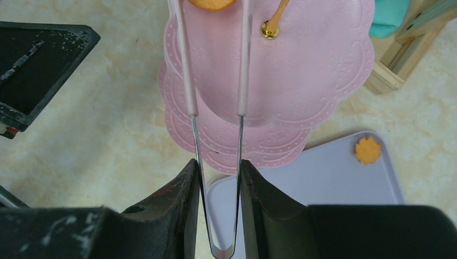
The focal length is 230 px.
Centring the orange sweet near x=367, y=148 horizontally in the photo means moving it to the left.
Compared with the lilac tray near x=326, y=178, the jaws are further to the left in the image.
